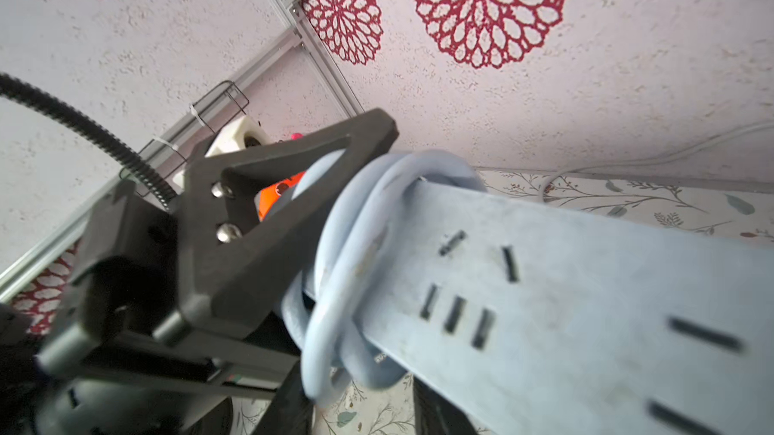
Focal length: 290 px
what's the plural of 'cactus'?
cacti or cactuses
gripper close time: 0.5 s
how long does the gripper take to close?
0.5 s
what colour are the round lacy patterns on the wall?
they're a dark pinkish red.
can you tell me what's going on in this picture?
a dark robotic gripper is close to a pale, thick looped cord at the end of a white slotted object, with a patterned wall and a metal frame behind.
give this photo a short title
gripper beside a looped pale cord
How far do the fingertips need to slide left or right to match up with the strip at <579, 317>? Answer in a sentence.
Seen from the wrist camera, the strip at <579, 317> is offset from the fingertips by 4 centimeters to the right.
